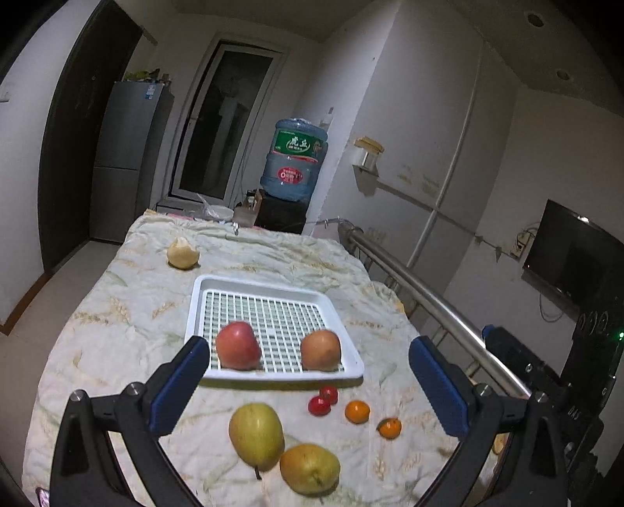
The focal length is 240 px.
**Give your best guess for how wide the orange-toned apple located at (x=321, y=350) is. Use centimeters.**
Edge to edge, the orange-toned apple located at (x=321, y=350) spans 6.7 cm.

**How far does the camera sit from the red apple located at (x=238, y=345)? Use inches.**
The z-distance from the camera to the red apple located at (x=238, y=345) is 12.2 in.

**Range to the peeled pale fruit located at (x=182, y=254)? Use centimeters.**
The camera sees the peeled pale fruit located at (x=182, y=254) at a depth of 51.7 cm.

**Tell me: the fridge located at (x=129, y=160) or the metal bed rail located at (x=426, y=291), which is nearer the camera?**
The nearer to the camera, of the fridge located at (x=129, y=160) and the metal bed rail located at (x=426, y=291), is the metal bed rail.

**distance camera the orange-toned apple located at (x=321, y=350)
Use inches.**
The orange-toned apple located at (x=321, y=350) sits 14.5 in from the camera.

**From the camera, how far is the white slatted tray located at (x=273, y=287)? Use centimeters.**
In this image, the depth of the white slatted tray located at (x=273, y=287) is roughly 54.7 cm.

